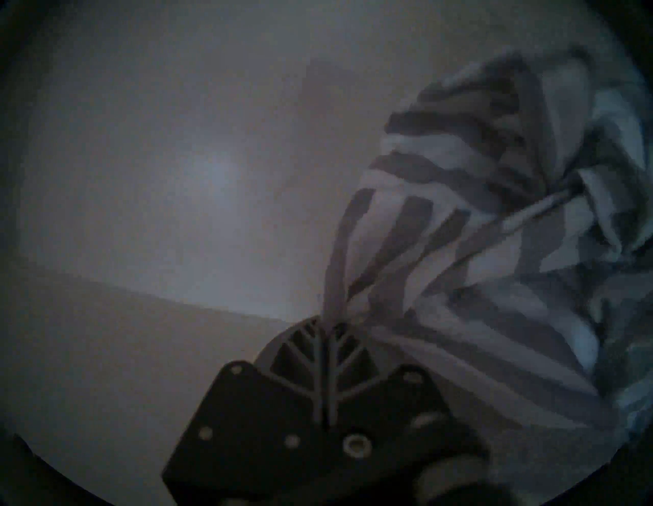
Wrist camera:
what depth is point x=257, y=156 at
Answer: 16.2 inches.
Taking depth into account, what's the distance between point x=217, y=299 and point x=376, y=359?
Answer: 16.6 inches.
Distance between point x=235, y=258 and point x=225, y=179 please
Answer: 5.4 inches.
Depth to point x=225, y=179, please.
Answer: 16.2 inches.
